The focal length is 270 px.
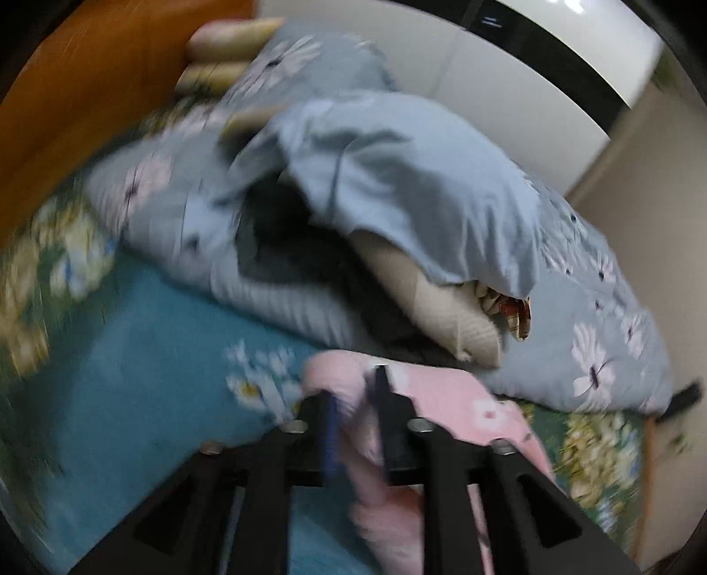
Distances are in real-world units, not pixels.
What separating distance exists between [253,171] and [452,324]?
291 mm

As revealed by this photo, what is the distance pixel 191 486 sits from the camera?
0.160 ft

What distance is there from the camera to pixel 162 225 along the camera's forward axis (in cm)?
33.3

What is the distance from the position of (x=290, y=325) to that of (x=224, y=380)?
4.63 inches

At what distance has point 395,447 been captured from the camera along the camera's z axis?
71 millimetres

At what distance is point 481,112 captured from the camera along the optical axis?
39.30 inches

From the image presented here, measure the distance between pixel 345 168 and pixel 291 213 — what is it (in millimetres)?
99

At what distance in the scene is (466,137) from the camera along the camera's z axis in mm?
266

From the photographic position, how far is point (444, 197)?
0.251m

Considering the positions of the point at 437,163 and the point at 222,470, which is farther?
the point at 437,163

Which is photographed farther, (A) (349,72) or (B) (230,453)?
(A) (349,72)

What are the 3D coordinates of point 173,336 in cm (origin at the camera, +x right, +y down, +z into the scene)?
(-25.4, 6.5, 31.9)

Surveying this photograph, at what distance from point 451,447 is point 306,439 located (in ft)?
0.142

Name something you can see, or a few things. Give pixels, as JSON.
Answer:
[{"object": "pink garment", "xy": [447, 398]}]

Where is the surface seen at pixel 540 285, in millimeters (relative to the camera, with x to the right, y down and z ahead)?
(396, -11, 482)

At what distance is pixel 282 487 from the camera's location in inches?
2.05

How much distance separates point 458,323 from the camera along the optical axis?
0.902 feet

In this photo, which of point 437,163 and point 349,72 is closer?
point 437,163
